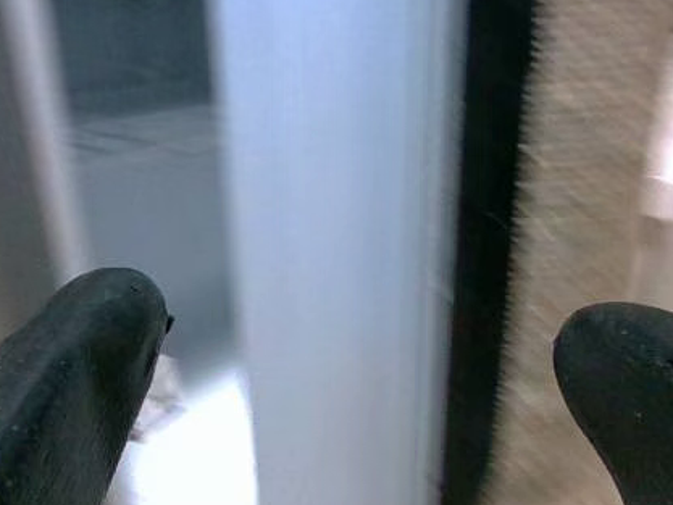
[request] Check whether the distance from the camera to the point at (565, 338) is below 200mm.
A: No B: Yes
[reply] B
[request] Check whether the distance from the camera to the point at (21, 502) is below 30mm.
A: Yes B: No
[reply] B
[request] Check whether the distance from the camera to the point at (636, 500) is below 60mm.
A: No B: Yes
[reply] A
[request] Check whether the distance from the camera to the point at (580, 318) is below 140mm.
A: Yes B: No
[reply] A
